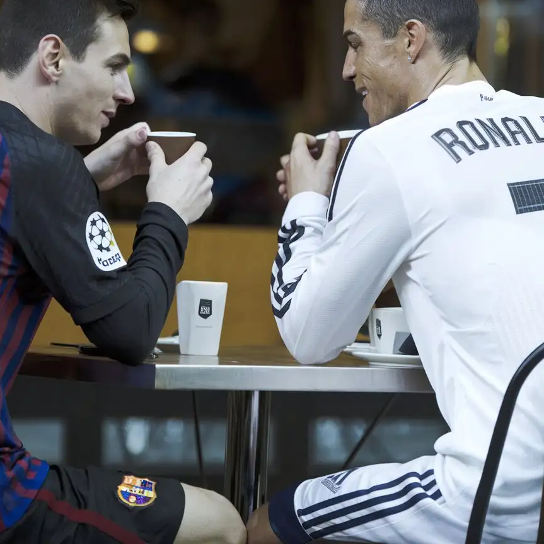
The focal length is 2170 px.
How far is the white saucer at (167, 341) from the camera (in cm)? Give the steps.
Opposite edges: (157, 340), (179, 342)
Physical size ≈ 3.2 cm
Size in the image = √((179 - 157)² + (342 - 340)²) = 22 px
Distance from the camera = focal length × physical size / size in the image = 2170 × 3.2 / 22 = 315.6 cm
